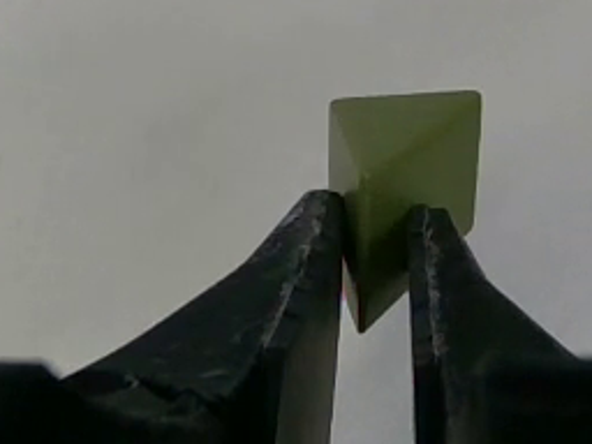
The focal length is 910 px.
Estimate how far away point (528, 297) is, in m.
0.319
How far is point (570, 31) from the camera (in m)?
0.367
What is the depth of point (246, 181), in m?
0.315
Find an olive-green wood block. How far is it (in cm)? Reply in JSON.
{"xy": [403, 151], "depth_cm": 14.7}
